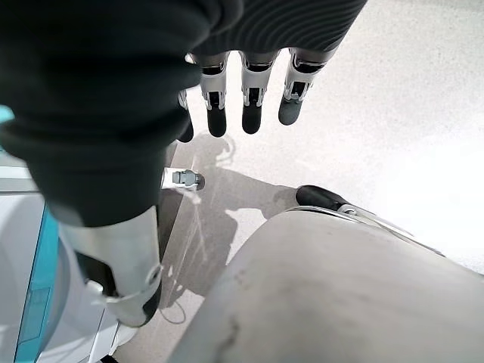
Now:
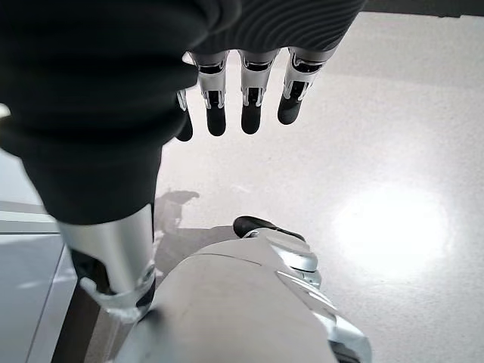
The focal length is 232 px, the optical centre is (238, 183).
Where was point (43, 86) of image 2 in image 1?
on the gripper
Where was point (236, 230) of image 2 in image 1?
[299, 201]
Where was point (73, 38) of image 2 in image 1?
on the gripper
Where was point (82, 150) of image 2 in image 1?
on the gripper
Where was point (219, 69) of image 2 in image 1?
on the gripper
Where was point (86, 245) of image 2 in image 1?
on the gripper
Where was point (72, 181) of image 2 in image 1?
on the gripper
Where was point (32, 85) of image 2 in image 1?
on the gripper
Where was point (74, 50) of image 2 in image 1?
on the gripper
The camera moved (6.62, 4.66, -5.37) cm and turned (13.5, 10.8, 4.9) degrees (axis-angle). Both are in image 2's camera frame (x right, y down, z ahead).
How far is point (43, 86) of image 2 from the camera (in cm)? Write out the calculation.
Match in image 1: it moves with the camera, so can't triangulate
Estimated depth ≈ 4.1 cm
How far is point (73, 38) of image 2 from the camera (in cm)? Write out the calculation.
Match in image 1: it moves with the camera, so can't triangulate
Estimated depth ≈ 3.9 cm
